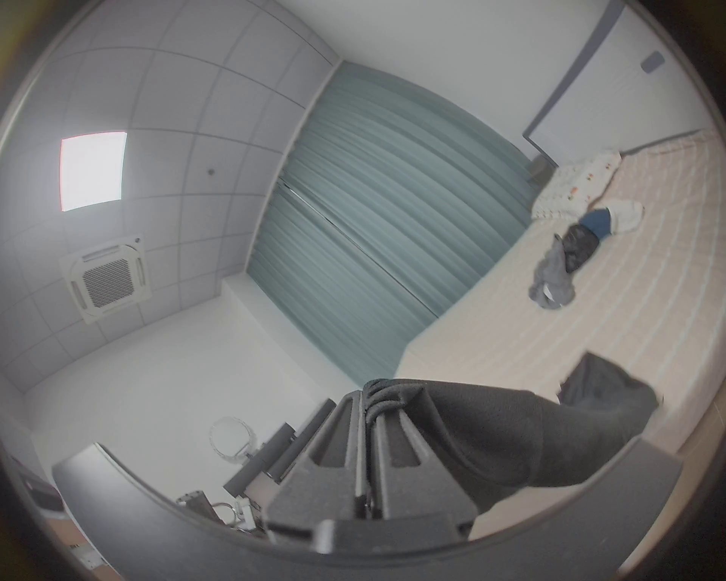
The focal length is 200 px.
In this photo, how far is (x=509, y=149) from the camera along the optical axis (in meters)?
1.205

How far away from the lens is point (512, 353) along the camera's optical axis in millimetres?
554

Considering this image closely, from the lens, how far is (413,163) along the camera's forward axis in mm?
1593

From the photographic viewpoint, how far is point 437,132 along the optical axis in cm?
140.6

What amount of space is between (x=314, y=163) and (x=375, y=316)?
1928 millimetres

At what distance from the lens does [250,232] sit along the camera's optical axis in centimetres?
256.7

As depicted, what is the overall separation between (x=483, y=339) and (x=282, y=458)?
222.7cm

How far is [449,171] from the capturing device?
149.2 cm

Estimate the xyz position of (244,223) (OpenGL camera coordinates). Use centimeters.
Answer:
(-161.7, 92.2, -235.9)

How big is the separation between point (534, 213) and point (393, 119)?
1.514 m

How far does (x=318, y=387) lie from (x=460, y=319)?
2.106 meters

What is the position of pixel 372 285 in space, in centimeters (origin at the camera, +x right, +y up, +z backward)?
(11.0, 5.8, -216.8)

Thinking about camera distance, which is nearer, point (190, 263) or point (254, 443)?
point (254, 443)

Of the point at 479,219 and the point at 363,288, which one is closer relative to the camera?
the point at 479,219

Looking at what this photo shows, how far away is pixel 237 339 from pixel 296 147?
2.754 metres

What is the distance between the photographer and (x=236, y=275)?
2.896m

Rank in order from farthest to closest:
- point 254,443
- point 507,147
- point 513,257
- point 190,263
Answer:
point 190,263 → point 254,443 → point 507,147 → point 513,257

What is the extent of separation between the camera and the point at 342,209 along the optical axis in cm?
202.3

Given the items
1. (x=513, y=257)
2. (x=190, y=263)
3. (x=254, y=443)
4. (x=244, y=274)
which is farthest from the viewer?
(x=244, y=274)

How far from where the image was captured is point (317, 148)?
6.230 ft

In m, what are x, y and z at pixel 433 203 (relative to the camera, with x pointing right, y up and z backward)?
(0.655, 0.798, -1.642)

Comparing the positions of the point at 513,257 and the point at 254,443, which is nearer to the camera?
the point at 513,257

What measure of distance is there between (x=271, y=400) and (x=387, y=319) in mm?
1891
